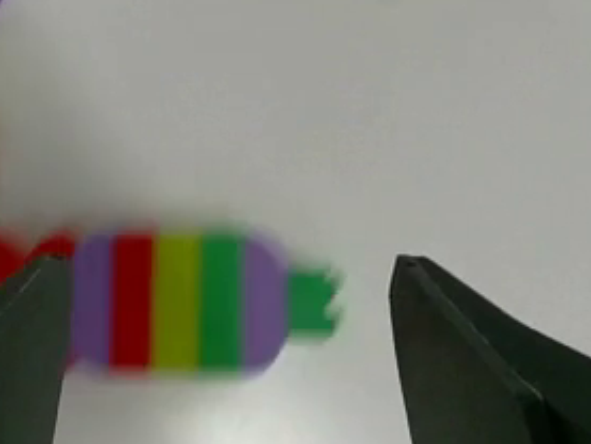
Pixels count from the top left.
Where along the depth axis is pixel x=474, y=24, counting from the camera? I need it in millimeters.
About 462 mm.
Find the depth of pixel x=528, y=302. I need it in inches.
About 17.6 in.
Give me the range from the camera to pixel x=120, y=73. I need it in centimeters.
About 42.2 cm.
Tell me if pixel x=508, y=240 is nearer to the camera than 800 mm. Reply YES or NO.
YES.
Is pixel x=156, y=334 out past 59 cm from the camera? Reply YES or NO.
NO.
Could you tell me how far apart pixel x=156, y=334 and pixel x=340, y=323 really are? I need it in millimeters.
About 100 mm.
